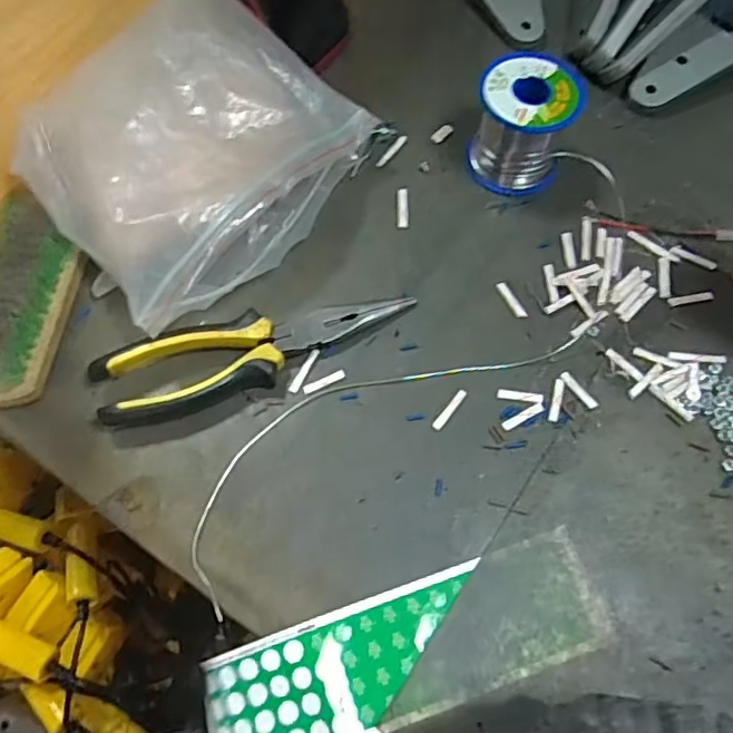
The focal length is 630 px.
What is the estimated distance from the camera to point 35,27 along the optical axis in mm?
367

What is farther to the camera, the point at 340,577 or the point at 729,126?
the point at 729,126

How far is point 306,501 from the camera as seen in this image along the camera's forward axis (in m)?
0.354

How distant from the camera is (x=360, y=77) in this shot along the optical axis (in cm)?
48.9

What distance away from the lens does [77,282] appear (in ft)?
1.316

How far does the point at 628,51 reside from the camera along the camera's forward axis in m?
0.473

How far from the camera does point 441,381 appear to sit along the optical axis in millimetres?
386

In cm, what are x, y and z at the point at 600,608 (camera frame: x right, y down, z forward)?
(12.3, 12.7, 33.2)

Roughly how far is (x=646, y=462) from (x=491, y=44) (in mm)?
362

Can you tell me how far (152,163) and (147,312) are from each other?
0.087 metres

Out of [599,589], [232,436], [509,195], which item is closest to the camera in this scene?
[599,589]

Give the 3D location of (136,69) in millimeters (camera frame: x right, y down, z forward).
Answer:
(-134, -173, 370)

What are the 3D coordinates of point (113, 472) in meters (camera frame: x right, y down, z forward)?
(-0.144, 0.061, 0.361)

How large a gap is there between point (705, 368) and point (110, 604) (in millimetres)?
688

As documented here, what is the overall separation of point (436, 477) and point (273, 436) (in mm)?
97

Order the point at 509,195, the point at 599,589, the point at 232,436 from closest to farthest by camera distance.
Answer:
the point at 599,589 < the point at 232,436 < the point at 509,195

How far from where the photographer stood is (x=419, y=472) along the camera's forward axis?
14.33 inches

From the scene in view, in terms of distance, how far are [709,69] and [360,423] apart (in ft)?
1.261

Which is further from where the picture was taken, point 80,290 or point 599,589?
point 80,290

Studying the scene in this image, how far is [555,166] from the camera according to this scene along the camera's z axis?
45.1 centimetres

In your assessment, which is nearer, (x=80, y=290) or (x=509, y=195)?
(x=80, y=290)

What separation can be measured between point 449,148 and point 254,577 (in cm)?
32.1

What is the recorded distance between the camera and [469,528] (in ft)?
1.154
